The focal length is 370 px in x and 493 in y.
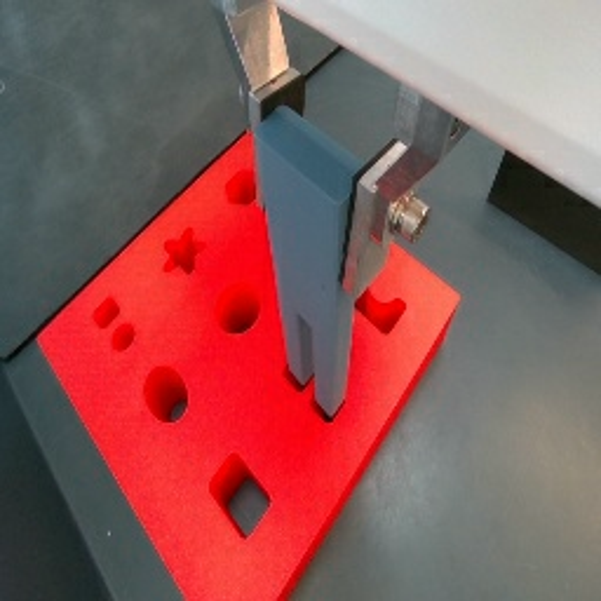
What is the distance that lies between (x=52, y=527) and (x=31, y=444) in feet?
0.21

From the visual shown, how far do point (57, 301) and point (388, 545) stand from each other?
1.063 ft

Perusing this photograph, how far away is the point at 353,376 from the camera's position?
248mm

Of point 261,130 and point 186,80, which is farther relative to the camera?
point 186,80

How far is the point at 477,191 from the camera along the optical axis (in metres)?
0.37

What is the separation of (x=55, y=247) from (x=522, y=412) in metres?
0.41

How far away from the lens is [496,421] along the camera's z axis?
0.28 metres

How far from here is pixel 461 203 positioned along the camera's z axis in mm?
366

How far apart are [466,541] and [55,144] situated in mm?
414

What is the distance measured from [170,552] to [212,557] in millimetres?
25

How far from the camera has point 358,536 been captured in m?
0.25

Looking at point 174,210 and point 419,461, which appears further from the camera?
point 174,210

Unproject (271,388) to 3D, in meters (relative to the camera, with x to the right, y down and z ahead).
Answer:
(-0.015, 0.043, 0.249)

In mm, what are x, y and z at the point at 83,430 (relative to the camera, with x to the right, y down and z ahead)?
(-172, 79, 299)

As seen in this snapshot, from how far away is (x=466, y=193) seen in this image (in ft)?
1.22

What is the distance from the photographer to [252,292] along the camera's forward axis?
0.953ft

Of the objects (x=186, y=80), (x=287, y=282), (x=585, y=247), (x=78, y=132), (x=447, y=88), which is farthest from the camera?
(x=186, y=80)

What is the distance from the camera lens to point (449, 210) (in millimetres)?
364

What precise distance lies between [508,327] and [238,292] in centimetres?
22.6

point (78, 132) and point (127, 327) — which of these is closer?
point (127, 327)

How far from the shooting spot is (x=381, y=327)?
288mm

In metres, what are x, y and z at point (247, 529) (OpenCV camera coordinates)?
(-0.032, 0.119, 0.257)

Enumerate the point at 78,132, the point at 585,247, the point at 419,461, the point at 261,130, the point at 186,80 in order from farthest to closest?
the point at 186,80 > the point at 78,132 > the point at 585,247 > the point at 419,461 > the point at 261,130
